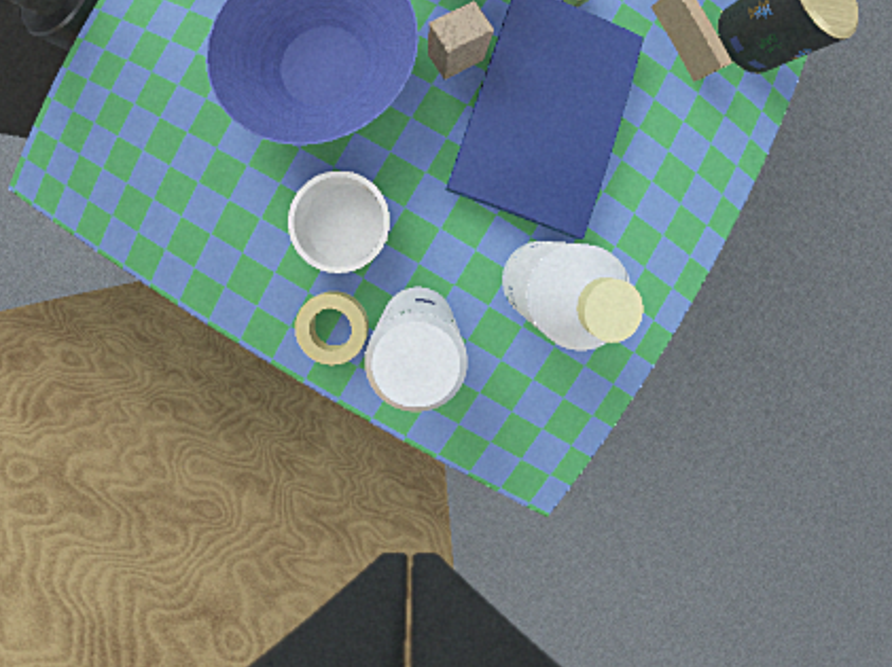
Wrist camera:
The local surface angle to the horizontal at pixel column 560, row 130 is 0°.
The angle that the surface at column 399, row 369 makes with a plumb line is 90°.
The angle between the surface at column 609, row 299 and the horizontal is 0°.
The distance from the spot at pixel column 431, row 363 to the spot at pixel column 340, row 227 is 163 mm.
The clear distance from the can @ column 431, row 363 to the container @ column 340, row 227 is 31 mm.
